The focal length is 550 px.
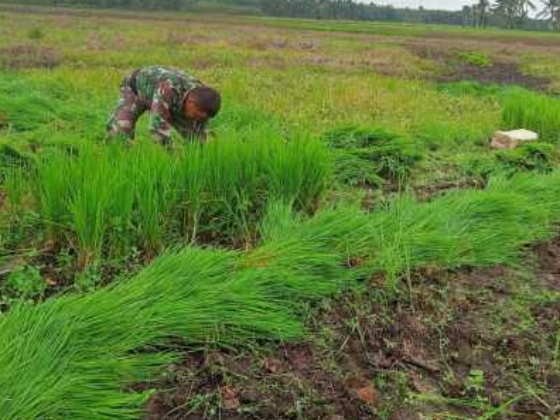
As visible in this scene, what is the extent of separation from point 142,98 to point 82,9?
204ft

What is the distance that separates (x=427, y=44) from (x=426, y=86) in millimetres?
19082

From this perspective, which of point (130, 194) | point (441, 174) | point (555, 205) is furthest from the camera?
point (441, 174)

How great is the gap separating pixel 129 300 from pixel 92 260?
696 millimetres

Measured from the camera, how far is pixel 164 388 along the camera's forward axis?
7.12 ft

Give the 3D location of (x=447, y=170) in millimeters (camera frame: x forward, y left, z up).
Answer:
(5584, -1654, 405)

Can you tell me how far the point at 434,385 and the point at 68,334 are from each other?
1.49 m

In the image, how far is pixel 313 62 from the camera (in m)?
16.7

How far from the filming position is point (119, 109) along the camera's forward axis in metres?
4.72

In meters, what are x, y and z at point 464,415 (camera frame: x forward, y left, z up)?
(2.24, -0.70, -0.77)

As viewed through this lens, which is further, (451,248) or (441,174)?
(441,174)

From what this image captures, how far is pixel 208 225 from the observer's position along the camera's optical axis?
3501 millimetres

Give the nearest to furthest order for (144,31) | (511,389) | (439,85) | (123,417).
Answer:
(123,417) → (511,389) → (439,85) → (144,31)

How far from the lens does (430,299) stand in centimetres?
300

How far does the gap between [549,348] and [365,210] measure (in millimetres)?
1818

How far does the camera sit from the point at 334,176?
4824 millimetres

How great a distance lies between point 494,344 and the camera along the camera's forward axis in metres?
2.72

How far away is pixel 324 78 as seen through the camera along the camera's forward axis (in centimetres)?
1275

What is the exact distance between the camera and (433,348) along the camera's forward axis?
2643mm

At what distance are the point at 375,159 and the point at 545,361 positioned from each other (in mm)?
3115

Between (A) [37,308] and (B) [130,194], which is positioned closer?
(A) [37,308]

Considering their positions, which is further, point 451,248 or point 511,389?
point 451,248

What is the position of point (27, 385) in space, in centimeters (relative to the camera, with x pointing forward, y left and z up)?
(187, 85, -59)
